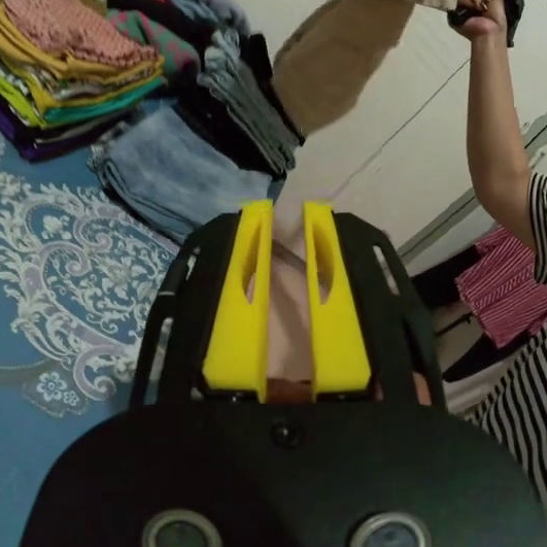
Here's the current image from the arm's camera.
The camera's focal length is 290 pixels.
Query: Estimate the true distance between point (508, 320) and point (130, 176).
[A] 102.9 centimeters [B] 220.6 centimeters [C] 150.7 centimeters
Result: B
Query: Can you see whether point (130, 176) or point (508, 320) is farther from the camera?
[A] point (508, 320) [B] point (130, 176)
Result: A
Query: Distance of point (419, 243) from the lens?
[A] 87.5 centimeters [B] 133.2 centimeters [C] 202.8 centimeters
Result: C
